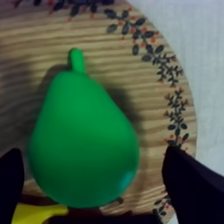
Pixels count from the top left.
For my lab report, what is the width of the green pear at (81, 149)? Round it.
0.07 m
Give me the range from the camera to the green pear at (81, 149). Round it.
0.13 m
